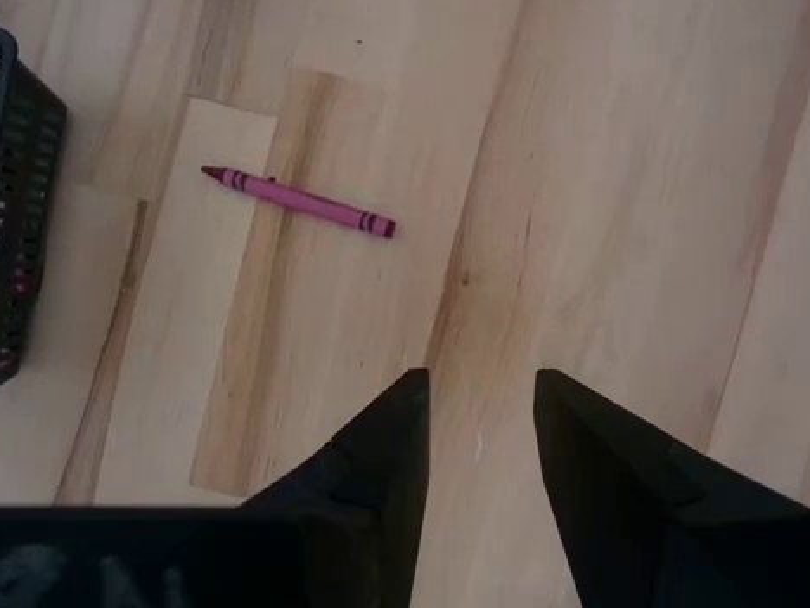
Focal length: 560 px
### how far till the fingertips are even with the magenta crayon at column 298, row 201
15.6 centimeters

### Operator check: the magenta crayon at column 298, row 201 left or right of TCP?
left

